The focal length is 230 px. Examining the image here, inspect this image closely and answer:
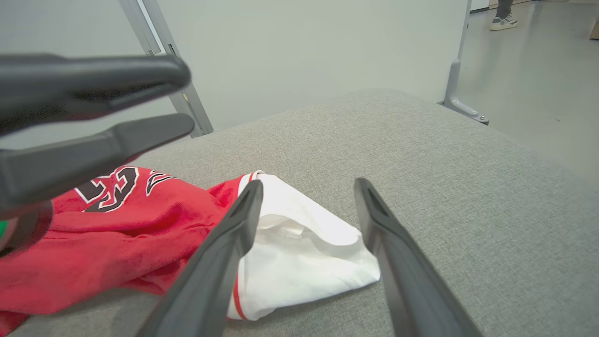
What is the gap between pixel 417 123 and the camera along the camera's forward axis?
1.092 feet

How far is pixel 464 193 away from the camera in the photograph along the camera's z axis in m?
0.22

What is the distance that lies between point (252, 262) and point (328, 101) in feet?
1.22

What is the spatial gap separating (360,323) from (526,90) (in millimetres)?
1693

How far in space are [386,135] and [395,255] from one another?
272 millimetres

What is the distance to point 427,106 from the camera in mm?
379

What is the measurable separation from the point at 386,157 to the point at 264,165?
0.498 ft

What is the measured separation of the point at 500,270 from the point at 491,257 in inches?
0.40

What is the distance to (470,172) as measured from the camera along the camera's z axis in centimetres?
23.9

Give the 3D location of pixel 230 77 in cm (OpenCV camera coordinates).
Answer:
(-20.0, -26.7, 67.6)

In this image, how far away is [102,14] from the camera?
51.3 centimetres

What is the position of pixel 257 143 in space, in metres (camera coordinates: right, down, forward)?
(-0.064, -0.038, 0.356)

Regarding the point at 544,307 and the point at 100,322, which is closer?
the point at 544,307

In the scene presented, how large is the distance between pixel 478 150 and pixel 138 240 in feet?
1.16

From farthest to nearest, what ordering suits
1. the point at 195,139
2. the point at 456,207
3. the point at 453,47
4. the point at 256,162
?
the point at 453,47 → the point at 195,139 → the point at 256,162 → the point at 456,207

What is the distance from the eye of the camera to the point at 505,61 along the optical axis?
146.5cm

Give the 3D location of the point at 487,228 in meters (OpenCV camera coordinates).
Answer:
(0.158, 0.051, 0.189)

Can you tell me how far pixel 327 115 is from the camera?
0.40m

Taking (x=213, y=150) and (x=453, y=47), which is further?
(x=453, y=47)

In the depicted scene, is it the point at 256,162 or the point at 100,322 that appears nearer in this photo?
the point at 100,322

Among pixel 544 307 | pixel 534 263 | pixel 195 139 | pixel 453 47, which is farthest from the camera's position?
pixel 453 47

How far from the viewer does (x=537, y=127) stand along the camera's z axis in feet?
3.17

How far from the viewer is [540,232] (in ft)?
0.59
